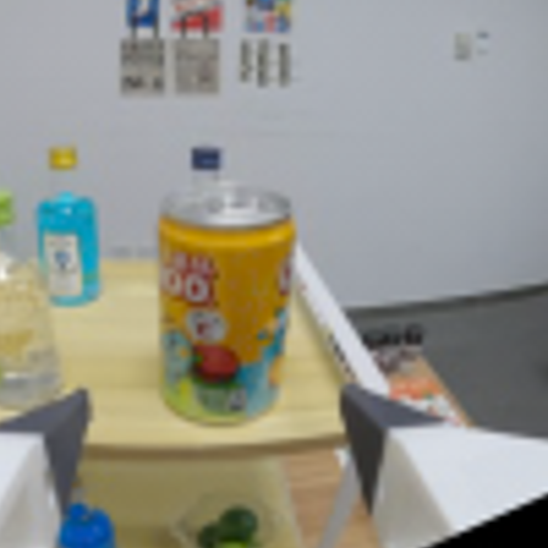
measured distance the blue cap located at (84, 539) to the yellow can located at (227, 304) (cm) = 19.6
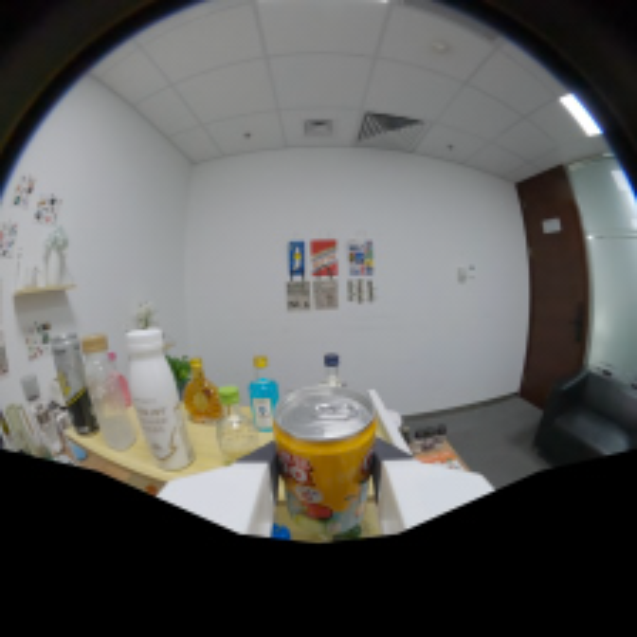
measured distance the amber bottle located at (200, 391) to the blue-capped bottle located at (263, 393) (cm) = 9.4
